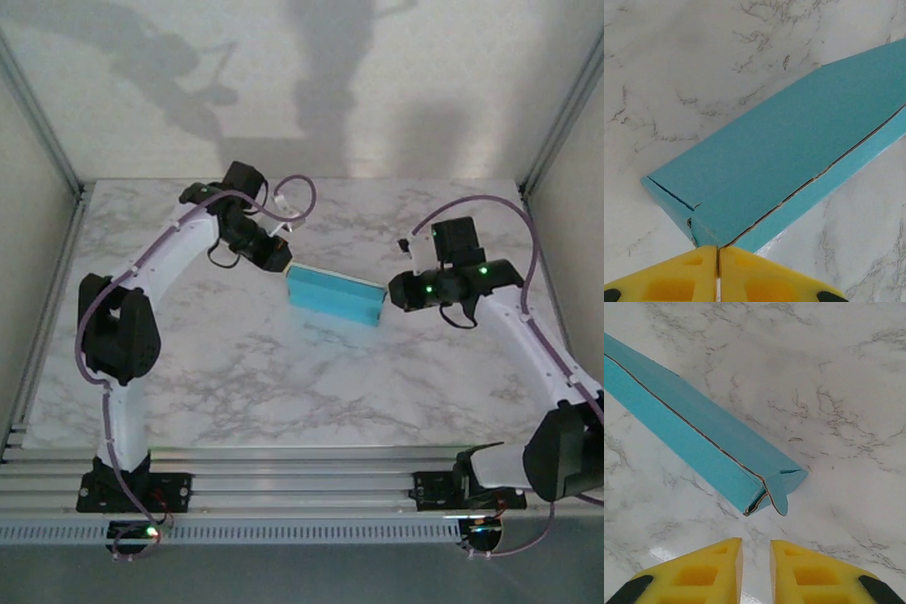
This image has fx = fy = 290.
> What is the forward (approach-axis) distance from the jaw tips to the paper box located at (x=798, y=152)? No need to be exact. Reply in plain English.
The paper box located at (x=798, y=152) is 5 cm ahead.
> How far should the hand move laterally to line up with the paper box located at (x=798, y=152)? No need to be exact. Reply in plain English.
It comes to 4 cm right.
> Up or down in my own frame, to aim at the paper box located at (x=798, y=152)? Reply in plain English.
Go up.
